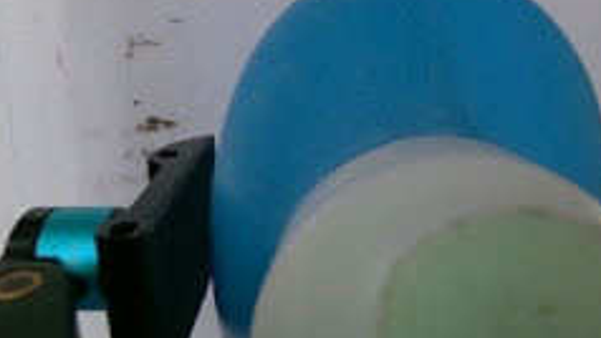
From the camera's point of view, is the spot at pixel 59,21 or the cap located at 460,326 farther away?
The spot at pixel 59,21
